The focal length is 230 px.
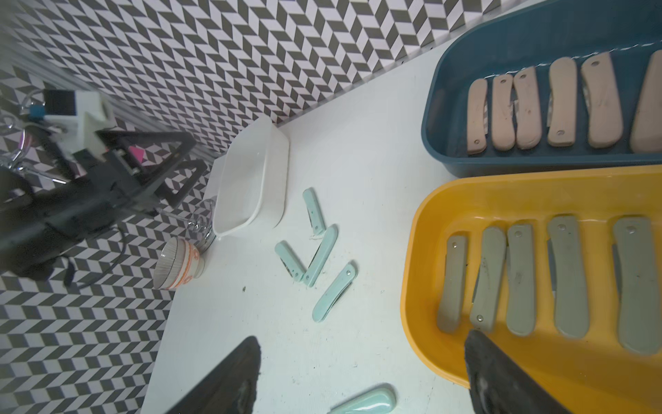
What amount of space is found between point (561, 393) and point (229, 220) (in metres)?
0.55

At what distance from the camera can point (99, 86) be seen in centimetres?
59.1

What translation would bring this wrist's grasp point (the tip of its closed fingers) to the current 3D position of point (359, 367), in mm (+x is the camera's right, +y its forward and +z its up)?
(21, 185, -123)

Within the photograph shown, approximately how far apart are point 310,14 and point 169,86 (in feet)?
1.31

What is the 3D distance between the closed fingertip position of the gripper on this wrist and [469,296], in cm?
19.5

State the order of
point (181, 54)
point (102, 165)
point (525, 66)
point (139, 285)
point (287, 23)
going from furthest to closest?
1. point (139, 285)
2. point (181, 54)
3. point (287, 23)
4. point (525, 66)
5. point (102, 165)

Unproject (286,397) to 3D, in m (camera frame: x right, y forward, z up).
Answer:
(-0.073, 0.321, -0.240)

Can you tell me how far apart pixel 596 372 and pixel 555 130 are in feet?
0.66

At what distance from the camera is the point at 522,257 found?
0.727ft

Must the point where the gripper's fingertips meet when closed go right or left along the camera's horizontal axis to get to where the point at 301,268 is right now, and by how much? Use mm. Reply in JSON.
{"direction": "left", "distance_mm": 64}

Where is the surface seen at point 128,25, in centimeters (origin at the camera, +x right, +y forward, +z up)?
(-39.6, 43.5, 32.8)

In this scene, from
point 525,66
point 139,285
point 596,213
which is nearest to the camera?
point 596,213

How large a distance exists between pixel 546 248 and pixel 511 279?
0.135 feet

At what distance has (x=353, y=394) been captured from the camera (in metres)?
0.27

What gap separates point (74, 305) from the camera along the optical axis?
1.734 feet

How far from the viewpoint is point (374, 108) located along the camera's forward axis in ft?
1.31

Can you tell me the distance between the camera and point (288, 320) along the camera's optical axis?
35.8 cm

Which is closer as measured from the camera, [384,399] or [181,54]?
[384,399]

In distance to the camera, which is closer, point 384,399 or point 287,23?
point 384,399

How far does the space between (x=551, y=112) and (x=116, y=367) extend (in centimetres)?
95.6

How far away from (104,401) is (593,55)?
1.05 metres

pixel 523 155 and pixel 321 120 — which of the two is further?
pixel 321 120

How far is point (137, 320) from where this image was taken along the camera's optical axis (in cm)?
61.2

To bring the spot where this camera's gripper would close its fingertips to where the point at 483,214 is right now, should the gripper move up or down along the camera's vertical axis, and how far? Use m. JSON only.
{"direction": "up", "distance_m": 0.049}

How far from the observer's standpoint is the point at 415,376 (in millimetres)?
244

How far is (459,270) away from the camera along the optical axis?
0.25m

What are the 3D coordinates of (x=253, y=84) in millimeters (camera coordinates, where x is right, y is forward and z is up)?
(-194, 529, 274)
